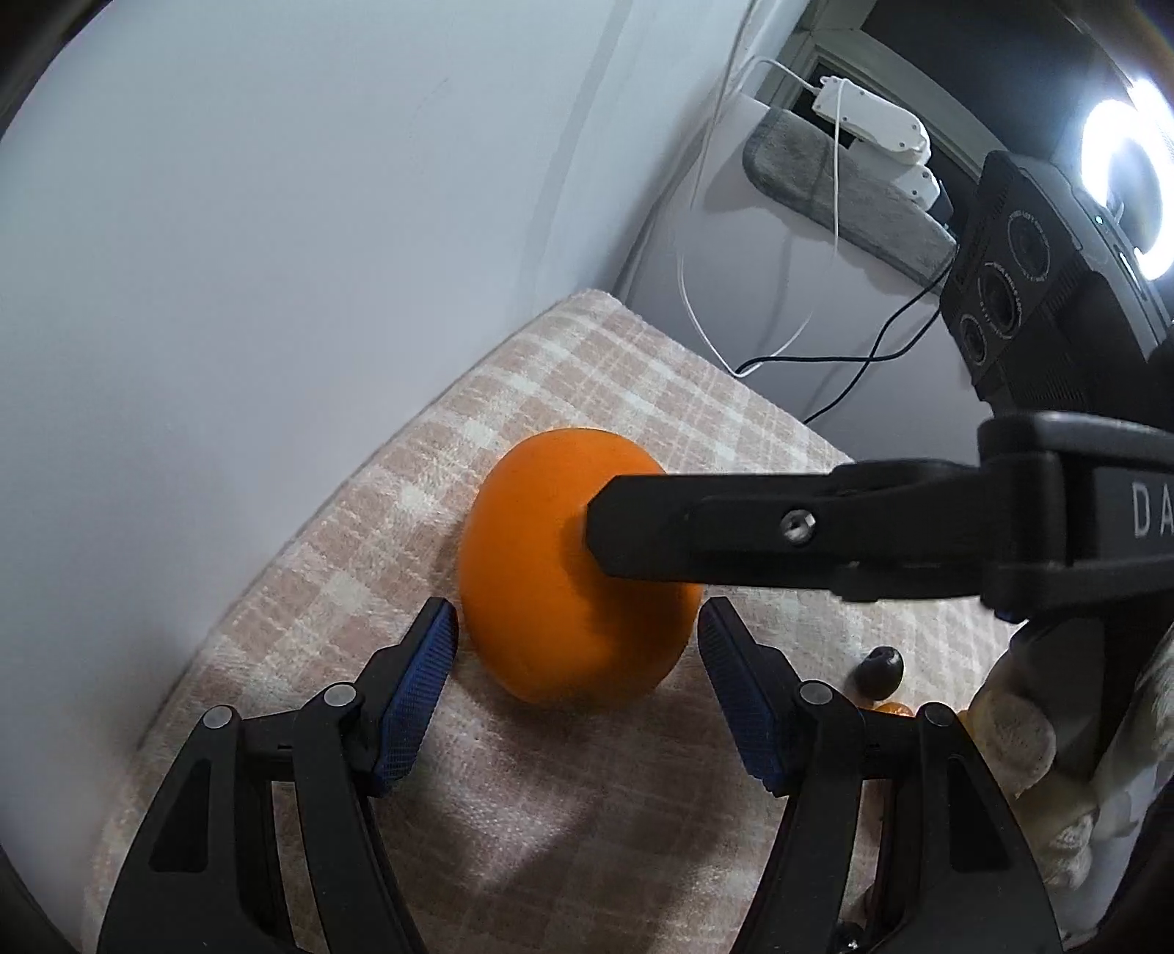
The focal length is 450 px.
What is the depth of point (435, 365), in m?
0.16
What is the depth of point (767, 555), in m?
0.06
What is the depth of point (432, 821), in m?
0.09
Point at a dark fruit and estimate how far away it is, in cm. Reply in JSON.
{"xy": [878, 677], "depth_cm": 15.5}
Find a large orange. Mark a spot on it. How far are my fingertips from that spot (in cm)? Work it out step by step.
Where the fingertips would meet: pixel (579, 603), depth ≈ 13.1 cm
Large orange: pixel (564, 634), depth ≈ 9.0 cm
Ahead = object depth - fingertip depth = 9.0 - 13.1 = -4.1 cm
Right of the fingertips ≈ -0.3 cm
Down from the fingertips ≈ -0.4 cm
Distance = √(ahead² + right² + down²) = √((-4.1)² + (-0.3)² + (-0.4)²) = 4.1 cm
